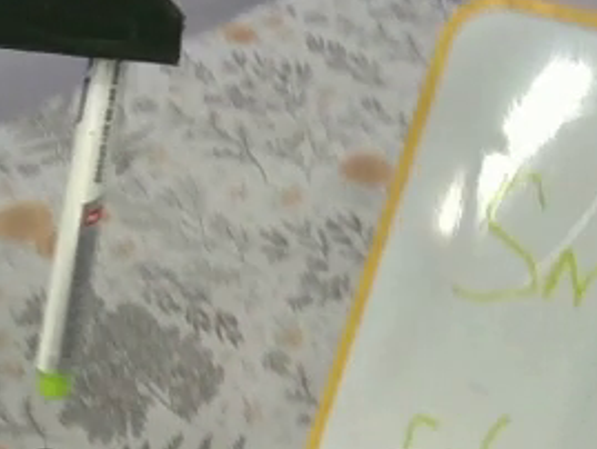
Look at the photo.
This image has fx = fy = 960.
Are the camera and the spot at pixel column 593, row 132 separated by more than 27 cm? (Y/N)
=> Y.
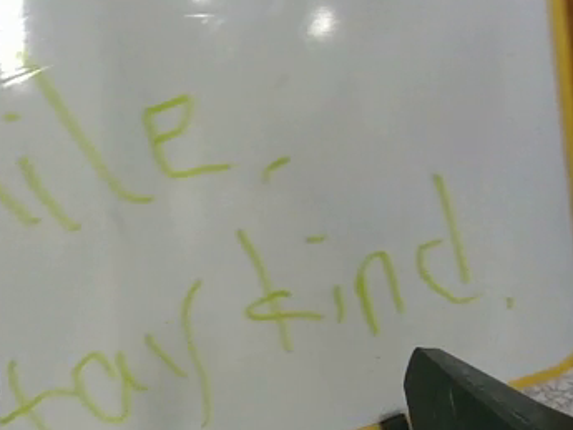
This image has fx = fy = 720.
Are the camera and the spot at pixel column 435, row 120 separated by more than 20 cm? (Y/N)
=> Y.
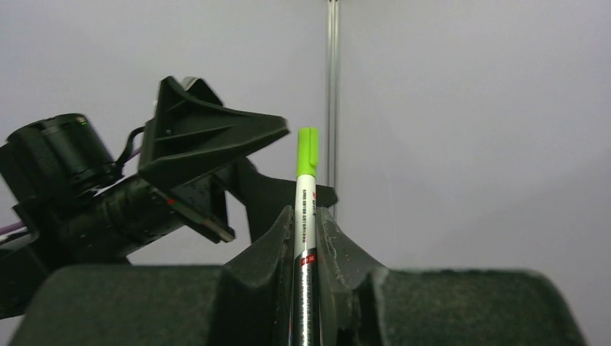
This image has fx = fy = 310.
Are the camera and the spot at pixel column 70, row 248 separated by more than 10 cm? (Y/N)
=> Y.
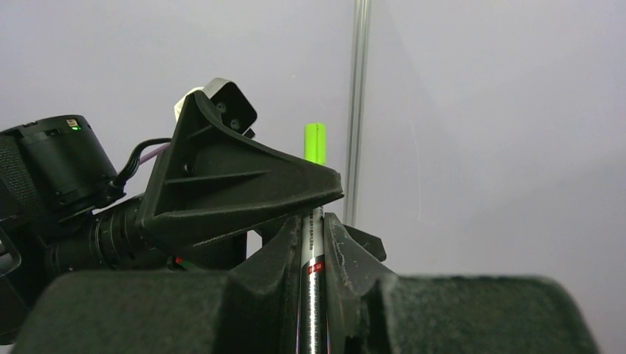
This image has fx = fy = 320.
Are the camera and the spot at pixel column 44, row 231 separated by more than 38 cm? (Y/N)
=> N.
